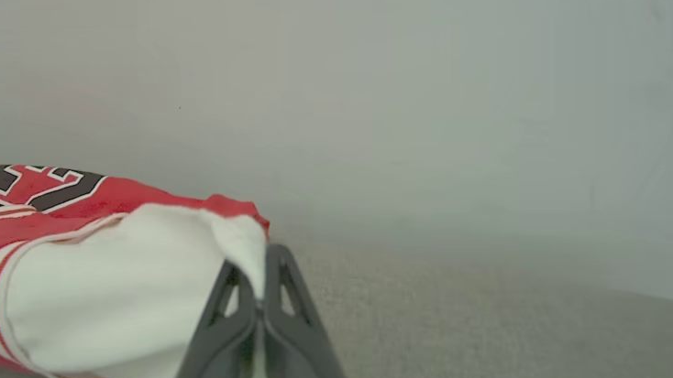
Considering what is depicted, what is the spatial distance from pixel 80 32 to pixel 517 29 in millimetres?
334

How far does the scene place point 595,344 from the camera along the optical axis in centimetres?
27.1

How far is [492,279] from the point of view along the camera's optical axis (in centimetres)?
30.5

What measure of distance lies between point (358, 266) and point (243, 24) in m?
0.20

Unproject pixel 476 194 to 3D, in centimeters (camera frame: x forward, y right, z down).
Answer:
(43.8, 12.5, 0.6)

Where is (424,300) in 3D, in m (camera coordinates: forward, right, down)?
(0.275, 0.051, 0.067)

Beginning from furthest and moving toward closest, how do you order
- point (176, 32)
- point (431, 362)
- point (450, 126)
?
1. point (450, 126)
2. point (176, 32)
3. point (431, 362)

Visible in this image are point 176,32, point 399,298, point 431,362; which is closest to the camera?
point 431,362

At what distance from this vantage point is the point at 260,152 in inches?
16.23

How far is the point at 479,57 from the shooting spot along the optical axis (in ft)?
1.19

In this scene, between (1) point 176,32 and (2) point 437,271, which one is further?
(1) point 176,32

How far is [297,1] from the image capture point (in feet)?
1.11

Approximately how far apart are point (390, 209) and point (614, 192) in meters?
0.19

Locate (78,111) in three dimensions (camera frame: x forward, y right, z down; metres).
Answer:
(0.389, -0.239, -0.075)

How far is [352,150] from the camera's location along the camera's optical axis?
0.41m

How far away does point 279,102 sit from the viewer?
1.255ft

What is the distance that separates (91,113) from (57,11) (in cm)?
9.0

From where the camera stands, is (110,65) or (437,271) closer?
(437,271)

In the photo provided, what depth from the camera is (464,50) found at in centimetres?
36.0

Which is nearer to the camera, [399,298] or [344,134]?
[399,298]

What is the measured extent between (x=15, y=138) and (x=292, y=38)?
11.83 inches

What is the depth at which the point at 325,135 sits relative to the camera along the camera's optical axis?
0.40 metres

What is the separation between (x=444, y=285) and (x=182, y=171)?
266 millimetres
